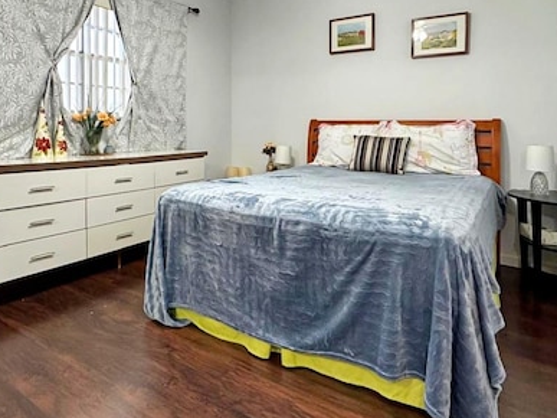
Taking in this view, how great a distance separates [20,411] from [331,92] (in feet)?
11.4

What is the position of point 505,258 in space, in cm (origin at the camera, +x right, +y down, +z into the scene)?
(180, 38, 345)

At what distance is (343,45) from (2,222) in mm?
3191

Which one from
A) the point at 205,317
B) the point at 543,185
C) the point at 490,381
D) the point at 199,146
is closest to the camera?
the point at 490,381

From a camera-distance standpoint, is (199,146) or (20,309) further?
(199,146)

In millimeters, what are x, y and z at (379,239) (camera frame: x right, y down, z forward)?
(380, 112, 1621)

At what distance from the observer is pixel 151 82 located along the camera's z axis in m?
3.69

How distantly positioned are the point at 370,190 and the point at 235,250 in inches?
33.3

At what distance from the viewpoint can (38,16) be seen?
2.71 m

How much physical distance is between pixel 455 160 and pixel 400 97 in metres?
0.85

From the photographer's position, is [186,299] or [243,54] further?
[243,54]

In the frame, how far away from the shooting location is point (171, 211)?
2175 millimetres

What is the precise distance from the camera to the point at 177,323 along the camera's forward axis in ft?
7.43

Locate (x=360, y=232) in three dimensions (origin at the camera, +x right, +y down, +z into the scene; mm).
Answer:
(318, 87, 1663)

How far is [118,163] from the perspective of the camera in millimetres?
3021

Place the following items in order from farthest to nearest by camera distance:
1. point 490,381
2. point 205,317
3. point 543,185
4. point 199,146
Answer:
point 199,146
point 543,185
point 205,317
point 490,381

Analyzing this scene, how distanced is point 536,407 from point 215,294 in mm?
1387

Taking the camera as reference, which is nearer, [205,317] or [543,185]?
[205,317]

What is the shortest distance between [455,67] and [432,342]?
9.02ft

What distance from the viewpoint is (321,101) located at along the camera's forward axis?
13.5 ft

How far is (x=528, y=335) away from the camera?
89.4 inches

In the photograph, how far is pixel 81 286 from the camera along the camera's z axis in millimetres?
2856

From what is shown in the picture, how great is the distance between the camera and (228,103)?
4.67 m
